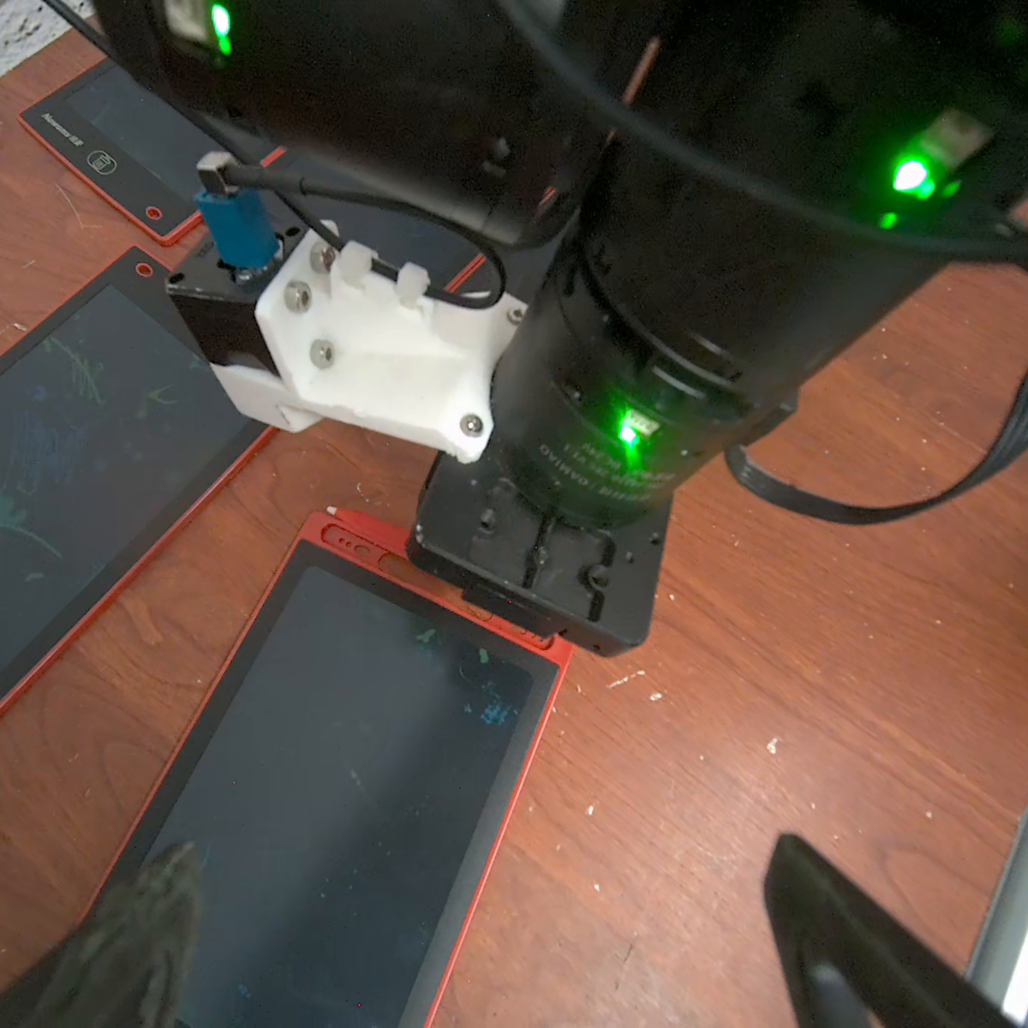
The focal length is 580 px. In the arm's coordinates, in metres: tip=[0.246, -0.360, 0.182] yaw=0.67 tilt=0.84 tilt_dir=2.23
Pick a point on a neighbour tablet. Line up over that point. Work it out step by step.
Neighbour tablet: pixel (35, 481)
Where the gripper would land: (486, 799)
Error right in the picture ≈ -0.224 m
Error up in the picture ≈ 0.136 m
Picture right, in the arm's axes = (cos(yaw), sin(yaw)) = (cos(0.67), sin(0.67)) = (0.784, 0.621)
Picture up, in the arm's axes = (-sin(yaw), cos(yaw)) = (-0.621, 0.784)
Move = error right · picture right + error up · picture up = -0.224 · (0.784, 0.621) + 0.136 · (-0.621, 0.784) = (-0.260, -0.032) m
New position = tip + move = (0.246, -0.360) + (-0.260, -0.032) = (-0.014, -0.392) m
Length of the move = √((-0.260)² + (-0.032)²) = 0.262 m
Already lined up (within 0.02 m)? 0.262 ≥ 0.02, so no
